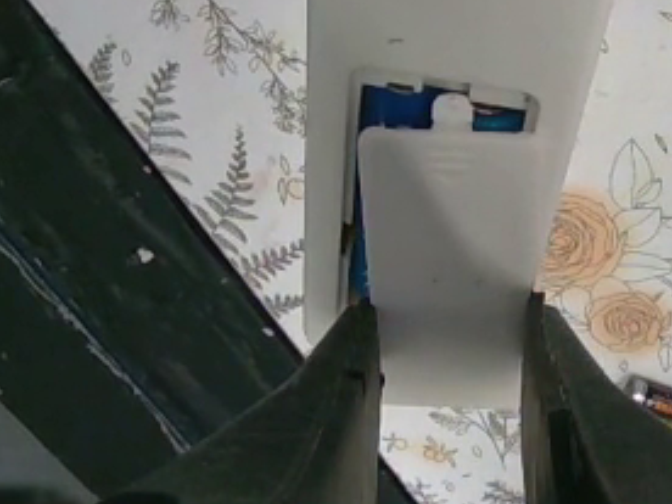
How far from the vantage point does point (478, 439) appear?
0.376 m

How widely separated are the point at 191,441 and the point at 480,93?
0.309m

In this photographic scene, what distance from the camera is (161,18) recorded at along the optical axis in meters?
0.298

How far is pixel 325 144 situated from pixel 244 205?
0.206 m

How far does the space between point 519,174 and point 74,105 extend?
0.228 metres

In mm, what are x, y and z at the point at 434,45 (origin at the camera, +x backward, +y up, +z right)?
(-113, 25, 12)

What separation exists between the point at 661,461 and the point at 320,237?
69mm

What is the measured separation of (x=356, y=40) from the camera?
0.114 meters

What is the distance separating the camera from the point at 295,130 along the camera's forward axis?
0.312 metres

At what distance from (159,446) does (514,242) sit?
296mm

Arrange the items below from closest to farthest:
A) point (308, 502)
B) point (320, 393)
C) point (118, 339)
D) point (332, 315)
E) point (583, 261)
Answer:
point (308, 502), point (320, 393), point (332, 315), point (583, 261), point (118, 339)

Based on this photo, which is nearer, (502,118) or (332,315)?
(502,118)

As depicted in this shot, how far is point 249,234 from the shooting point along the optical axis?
1.108 ft

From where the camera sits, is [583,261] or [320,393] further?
[583,261]

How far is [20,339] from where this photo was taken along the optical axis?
1.258 feet

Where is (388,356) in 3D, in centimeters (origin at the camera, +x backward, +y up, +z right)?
(-15.7, -1.7, 0.9)

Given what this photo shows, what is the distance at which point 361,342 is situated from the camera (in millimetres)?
126

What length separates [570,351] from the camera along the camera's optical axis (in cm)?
11.8

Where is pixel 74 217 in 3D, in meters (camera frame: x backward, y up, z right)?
(-0.349, 0.012, -0.090)

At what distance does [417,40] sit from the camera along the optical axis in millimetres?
113

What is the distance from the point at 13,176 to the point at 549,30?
0.268 m

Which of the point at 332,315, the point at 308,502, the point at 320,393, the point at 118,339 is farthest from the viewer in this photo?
the point at 118,339
